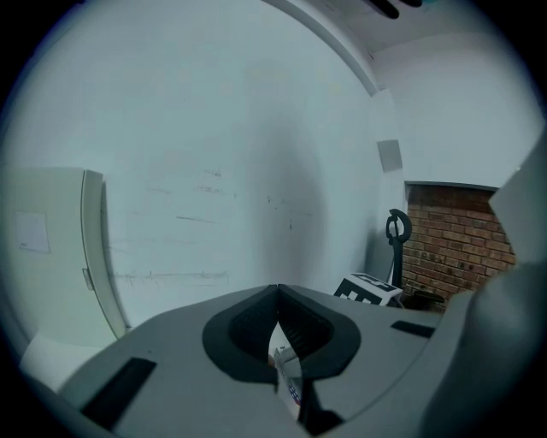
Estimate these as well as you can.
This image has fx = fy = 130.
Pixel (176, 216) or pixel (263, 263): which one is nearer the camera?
Pixel (176, 216).
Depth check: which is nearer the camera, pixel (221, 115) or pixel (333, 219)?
Pixel (221, 115).
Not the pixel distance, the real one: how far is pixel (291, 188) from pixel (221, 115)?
9.2 inches.
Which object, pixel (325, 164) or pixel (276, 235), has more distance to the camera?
Pixel (325, 164).
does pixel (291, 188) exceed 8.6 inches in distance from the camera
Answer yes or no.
Yes.
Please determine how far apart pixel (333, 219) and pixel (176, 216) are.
18.3 inches.
